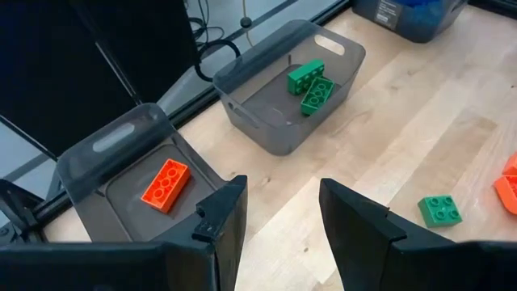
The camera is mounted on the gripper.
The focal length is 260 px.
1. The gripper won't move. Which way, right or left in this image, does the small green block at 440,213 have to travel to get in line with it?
left
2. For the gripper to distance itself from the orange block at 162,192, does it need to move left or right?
right
